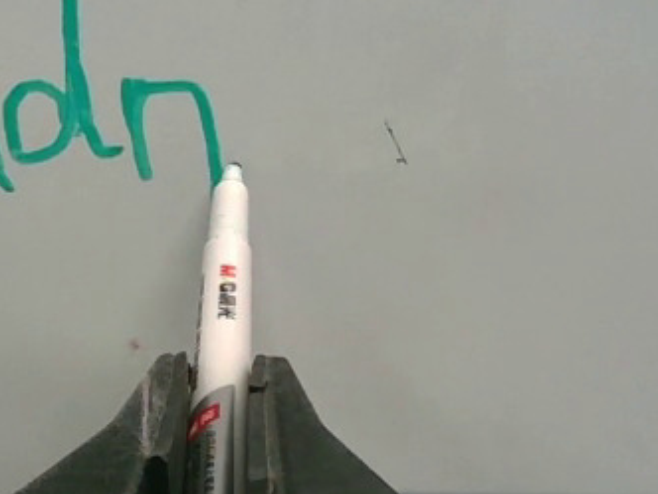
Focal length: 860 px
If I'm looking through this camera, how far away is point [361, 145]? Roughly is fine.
Approximately 0.20 m
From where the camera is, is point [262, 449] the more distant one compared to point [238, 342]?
No
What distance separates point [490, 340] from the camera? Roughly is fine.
Approximately 0.21 m
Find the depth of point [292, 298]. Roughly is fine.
Approximately 0.21 m
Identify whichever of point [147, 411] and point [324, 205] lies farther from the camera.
Point [324, 205]
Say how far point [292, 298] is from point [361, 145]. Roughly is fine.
Approximately 0.04 m
